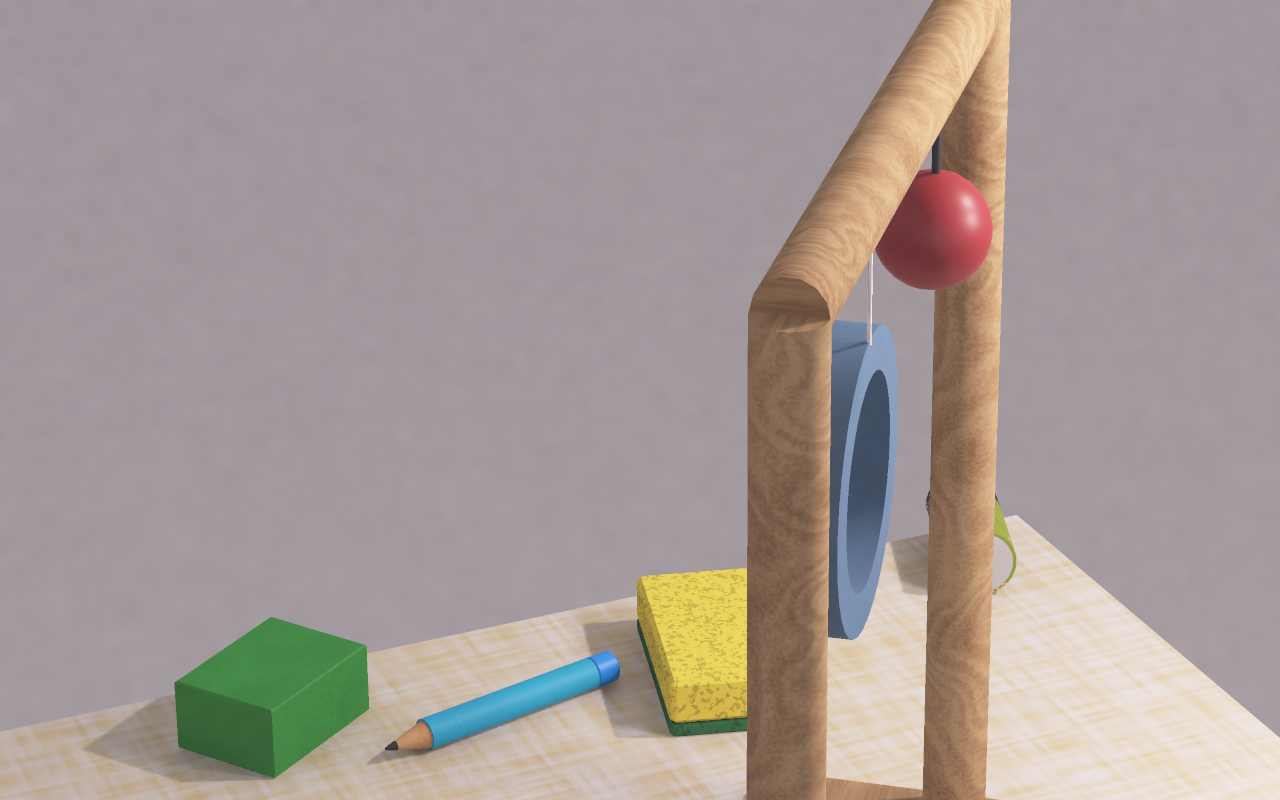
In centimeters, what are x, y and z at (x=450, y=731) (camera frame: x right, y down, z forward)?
(-7.9, 13.8, 164.9)

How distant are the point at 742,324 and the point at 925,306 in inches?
8.27

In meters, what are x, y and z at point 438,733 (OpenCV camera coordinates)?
(-0.084, 0.139, 1.646)

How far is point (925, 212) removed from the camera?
4.529ft

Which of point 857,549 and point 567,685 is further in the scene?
point 567,685

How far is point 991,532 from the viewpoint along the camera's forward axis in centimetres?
152.2

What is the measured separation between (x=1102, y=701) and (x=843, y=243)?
530mm

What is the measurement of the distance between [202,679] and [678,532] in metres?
2.289

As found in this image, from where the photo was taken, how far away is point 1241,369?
426.0cm

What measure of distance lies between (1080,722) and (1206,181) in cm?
314.7

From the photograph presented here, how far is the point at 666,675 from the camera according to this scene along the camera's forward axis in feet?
5.442

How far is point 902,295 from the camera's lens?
444.9cm

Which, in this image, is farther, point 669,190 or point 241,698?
point 669,190

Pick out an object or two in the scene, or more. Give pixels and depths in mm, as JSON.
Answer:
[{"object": "marker", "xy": [509, 703], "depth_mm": 1666}]

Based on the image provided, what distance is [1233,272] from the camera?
450.0 cm

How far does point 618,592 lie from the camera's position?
149.90 inches

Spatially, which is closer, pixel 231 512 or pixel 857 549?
pixel 857 549

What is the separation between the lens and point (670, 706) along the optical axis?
1.655 metres
